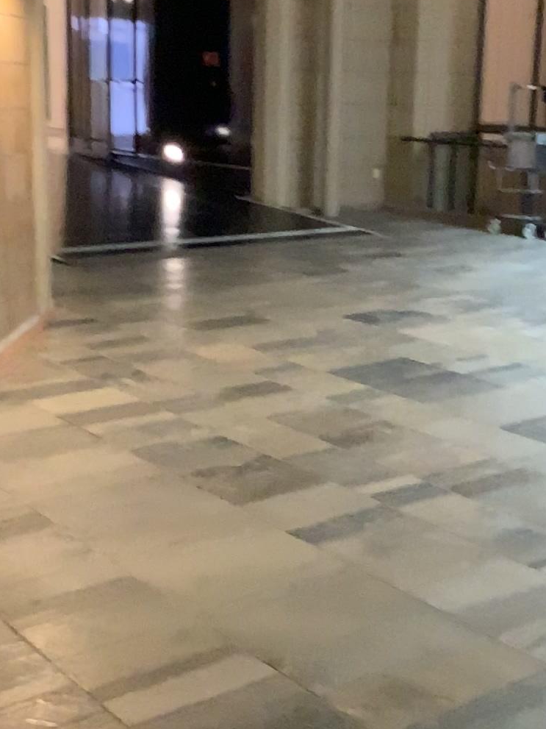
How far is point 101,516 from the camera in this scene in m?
4.12

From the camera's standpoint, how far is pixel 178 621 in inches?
132

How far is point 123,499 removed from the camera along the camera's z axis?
4.28 metres

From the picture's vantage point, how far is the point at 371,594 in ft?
11.7

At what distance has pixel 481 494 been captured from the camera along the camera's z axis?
439 cm

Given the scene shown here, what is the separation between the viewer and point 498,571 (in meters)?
3.72

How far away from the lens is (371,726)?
284 centimetres
